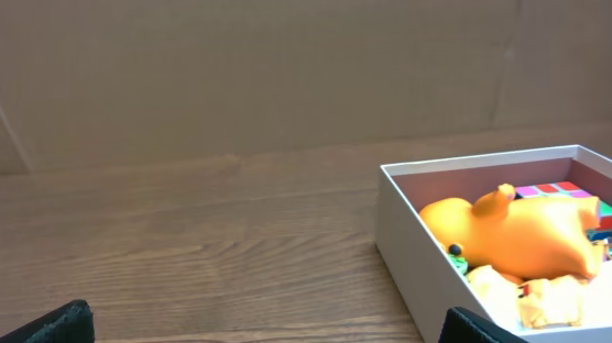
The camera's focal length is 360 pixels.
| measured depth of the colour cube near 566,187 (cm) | 33 |
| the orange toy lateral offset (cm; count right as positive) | 19 |
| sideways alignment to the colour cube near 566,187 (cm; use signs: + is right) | 28 |
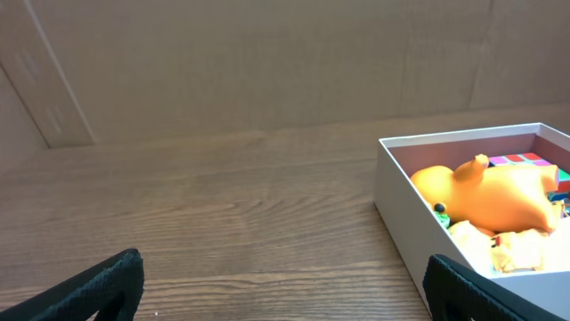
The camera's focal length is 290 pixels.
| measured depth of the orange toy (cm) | 26 |
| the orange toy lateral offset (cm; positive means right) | 19 |
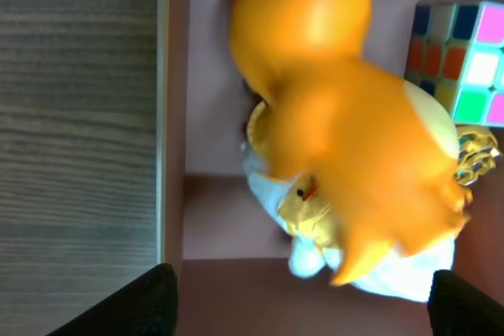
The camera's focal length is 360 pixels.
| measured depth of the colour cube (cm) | 16 |
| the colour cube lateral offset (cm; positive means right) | 9 |
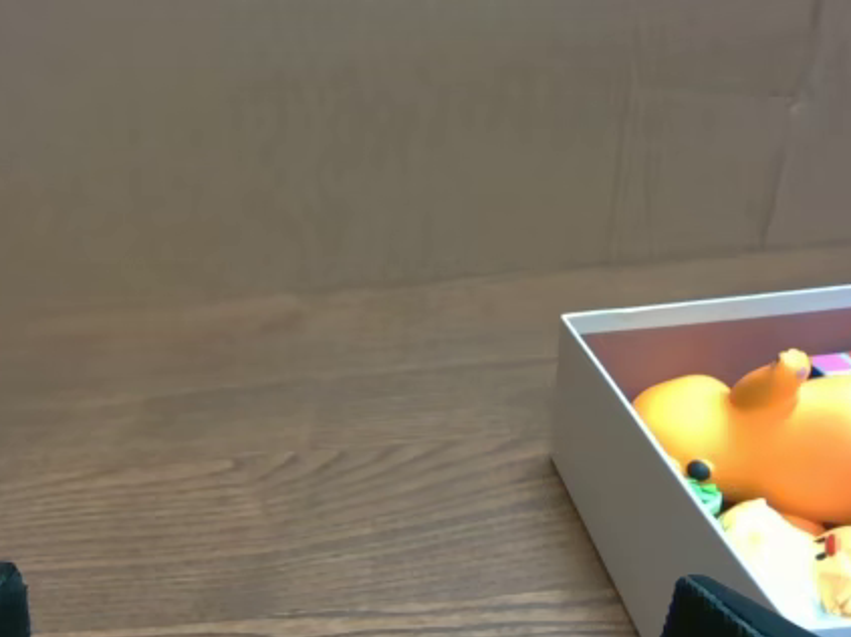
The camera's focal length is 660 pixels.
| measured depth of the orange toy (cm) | 26 |
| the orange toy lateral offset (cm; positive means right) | 19 |
